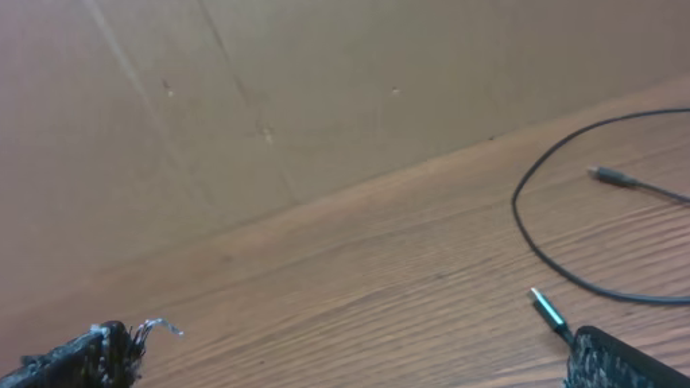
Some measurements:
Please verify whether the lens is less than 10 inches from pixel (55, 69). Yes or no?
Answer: No.
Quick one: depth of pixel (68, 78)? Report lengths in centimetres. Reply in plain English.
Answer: The distance from the camera to pixel (68, 78) is 61.0 centimetres.
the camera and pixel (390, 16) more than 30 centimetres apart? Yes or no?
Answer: Yes.
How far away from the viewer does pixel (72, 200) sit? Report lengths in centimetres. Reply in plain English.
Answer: The estimated depth of pixel (72, 200) from the camera is 69.4 centimetres.
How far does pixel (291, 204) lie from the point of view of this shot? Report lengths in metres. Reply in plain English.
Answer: The depth of pixel (291, 204) is 0.675 metres.
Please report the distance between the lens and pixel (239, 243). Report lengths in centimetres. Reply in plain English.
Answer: Seen from the camera, pixel (239, 243) lies at a depth of 63.1 centimetres.
